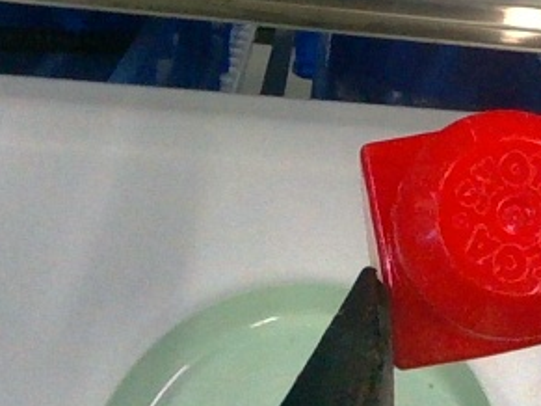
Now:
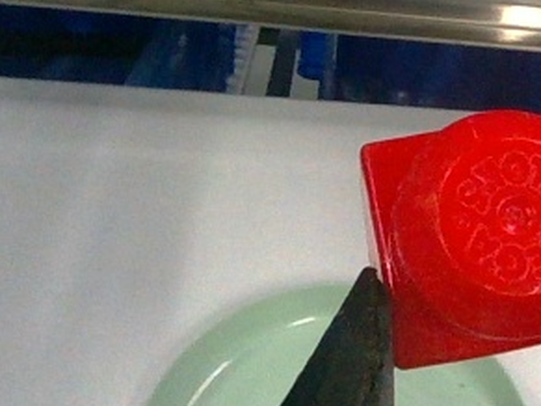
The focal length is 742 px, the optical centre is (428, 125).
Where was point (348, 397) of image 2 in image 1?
on the gripper
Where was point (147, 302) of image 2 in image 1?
[118, 299]
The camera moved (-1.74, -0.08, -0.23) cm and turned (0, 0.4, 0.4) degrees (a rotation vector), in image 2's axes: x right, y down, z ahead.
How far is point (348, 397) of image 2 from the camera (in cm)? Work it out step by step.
Same point in image 1: it moves with the camera, so can't triangulate
Depth: about 7.4 cm
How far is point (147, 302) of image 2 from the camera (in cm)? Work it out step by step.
Same point in image 1: (118, 299)
Lens distortion: small
Without the rotation = (118, 299) rotated by (0, -0.4, -0.4) degrees = (113, 302)
Shift in x = 113 - 147 = -34 px
Pixels from centre = 113 - 428 = -315 px
Depth = (focal length * move right - pixels from centre * move ahead) / shift = (742 * (-1.74) - (-315) * (-0.23)) / (-34) = (-1291.08 - 72.45) / (-34) = -1363.53 / (-34) = 40.1 cm
